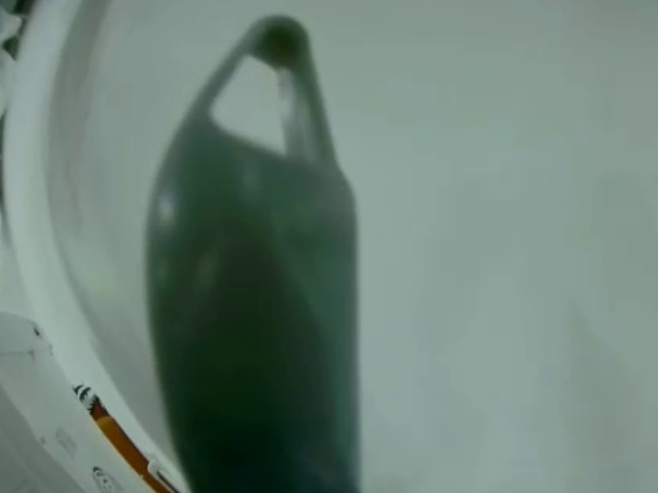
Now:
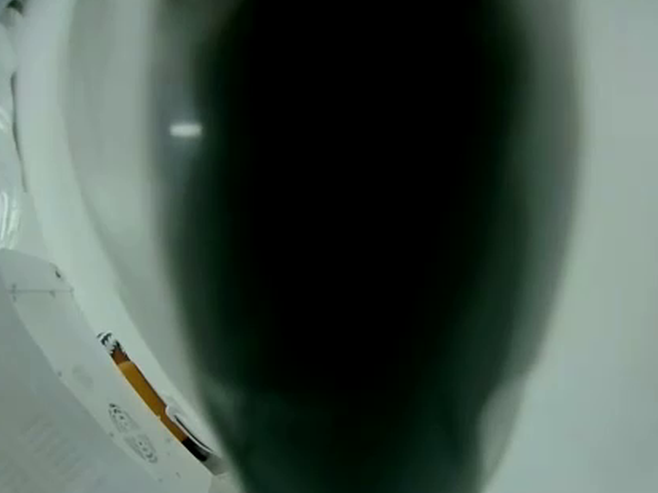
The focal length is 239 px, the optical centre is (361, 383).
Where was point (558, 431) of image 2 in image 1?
[532, 482]
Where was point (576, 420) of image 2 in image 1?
[547, 471]
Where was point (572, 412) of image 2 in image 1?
[543, 466]
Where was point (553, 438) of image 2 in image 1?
[529, 488]
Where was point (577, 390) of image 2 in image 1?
[544, 447]
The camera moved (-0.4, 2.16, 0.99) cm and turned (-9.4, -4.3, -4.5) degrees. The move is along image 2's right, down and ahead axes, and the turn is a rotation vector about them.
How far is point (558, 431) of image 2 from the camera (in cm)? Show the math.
Match in image 1: (532, 482)
Lens distortion: too large to triangulate
Estimated depth ≈ 11.8 cm
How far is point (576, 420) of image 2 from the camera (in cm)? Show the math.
Match in image 1: (547, 471)
Lens distortion: too large to triangulate
Estimated depth ≈ 10.8 cm
